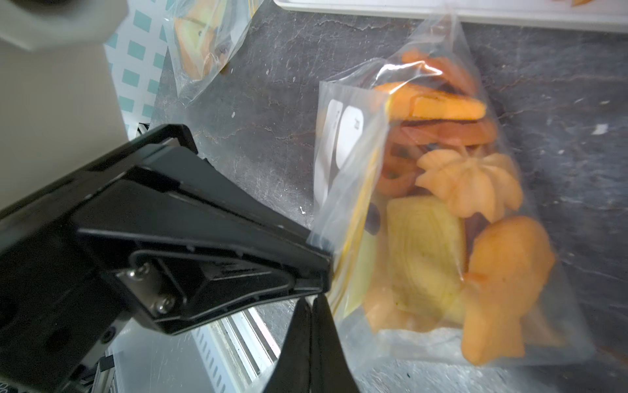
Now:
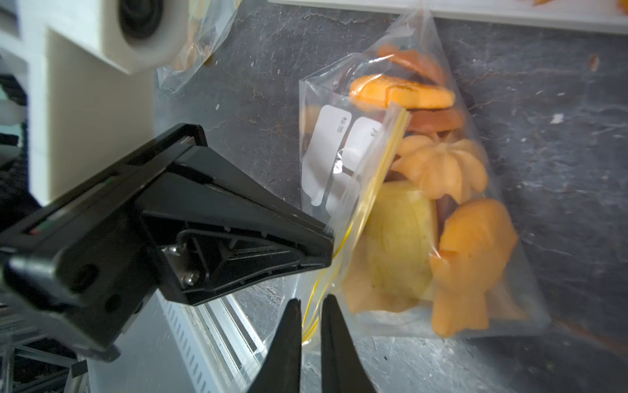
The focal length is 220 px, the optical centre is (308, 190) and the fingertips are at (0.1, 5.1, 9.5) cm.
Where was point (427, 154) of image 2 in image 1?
[455, 169]
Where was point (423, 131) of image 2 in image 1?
[450, 144]
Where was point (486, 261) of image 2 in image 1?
[521, 285]
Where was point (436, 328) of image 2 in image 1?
[467, 354]
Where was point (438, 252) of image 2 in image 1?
[466, 274]
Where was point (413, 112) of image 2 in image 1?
[439, 123]
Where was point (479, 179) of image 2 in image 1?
[513, 196]
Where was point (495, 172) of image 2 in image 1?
[528, 186]
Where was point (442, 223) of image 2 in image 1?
[471, 242]
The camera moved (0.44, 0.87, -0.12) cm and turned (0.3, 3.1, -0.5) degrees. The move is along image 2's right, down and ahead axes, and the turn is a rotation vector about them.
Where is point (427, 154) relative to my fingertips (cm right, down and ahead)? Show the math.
Match in image 1: (455, 169)
Lens distortion: small
Without the rotation = (455, 169) rotated by (-0.3, -3.1, 0.5) degrees = (438, 172)
Disparity in y = 172 - 154 = 18 px
Pixels from centre = 172 - 190 = -18 px
Depth = (focal length · move down - pixels from centre · move ahead) / disparity = (220 · 0.87 - (-18) · (-0.12)) / 18 = (191.4 - 2.16) / 18 = 189.24 / 18 = 10.5 cm
Right of the camera = (x - centre x) · depth / focal length = (427 - 308) · 10.5 / 220 = 5.7 cm
Down from the camera = (y - centre y) · depth / focal length = (154 - 190) · 10.5 / 220 = -1.7 cm
Offset = (right, down, depth) - fingertips = (5.7, -1.7, 10.5) - (0.1, 5.1, 9.5) = (5.6, -6.8, 1.0) cm
Is that point where the fingertips would close? no
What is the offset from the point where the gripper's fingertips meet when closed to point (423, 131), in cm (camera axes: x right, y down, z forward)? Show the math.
Match in image 1: (450, 144)
Lens distortion: small
Without the rotation = (450, 144) rotated by (-0.3, -3.1, 0.5) degrees = (434, 148)
Disparity in y = 148 - 131 = 17 px
Pixels from centre = 148 - 190 = -42 px
Depth = (focal length · move down - pixels from centre · move ahead) / disparity = (220 · 0.87 - (-42) · (-0.12)) / 17 = (191.4 - 5.04) / 17 = 186.36 / 17 = 11.0 cm
Right of the camera ≈ 5.8 cm
Down from the camera ≈ -2.7 cm
Offset = (right, down, depth) - fingertips = (5.8, -2.7, 11.0) - (0.1, 5.1, 9.5) = (5.7, -7.8, 1.5) cm
Is that point where the fingertips would close? no
